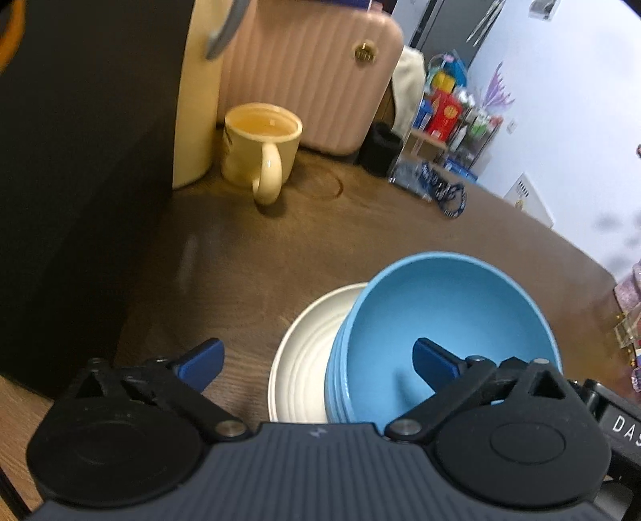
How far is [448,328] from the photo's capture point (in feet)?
0.637

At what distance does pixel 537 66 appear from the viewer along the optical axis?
1.202m

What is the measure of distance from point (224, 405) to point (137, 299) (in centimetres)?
12.5

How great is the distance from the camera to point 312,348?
0.786 ft

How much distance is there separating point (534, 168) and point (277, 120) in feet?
5.075

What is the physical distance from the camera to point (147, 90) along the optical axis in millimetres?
157

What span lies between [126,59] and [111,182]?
0.268 ft

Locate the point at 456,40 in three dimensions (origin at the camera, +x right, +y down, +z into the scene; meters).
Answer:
(1.295, -2.163, 2.015)

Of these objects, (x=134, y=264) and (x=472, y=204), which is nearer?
(x=134, y=264)

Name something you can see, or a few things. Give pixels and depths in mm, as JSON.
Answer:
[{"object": "black box", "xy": [72, 180], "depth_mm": 111}, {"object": "pink suitcase", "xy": [305, 76], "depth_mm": 347}, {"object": "cream mug", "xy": [261, 148], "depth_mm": 309}]

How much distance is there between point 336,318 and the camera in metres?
0.259

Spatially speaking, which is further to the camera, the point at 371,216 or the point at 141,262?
the point at 371,216

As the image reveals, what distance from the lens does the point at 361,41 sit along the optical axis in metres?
0.299

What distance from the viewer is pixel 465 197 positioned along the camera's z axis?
0.477 metres

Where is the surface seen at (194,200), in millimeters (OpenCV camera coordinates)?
(-149, -80, 327)

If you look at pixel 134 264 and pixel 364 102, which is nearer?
pixel 134 264

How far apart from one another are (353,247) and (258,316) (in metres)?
0.146

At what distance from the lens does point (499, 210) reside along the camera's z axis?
21.67 inches
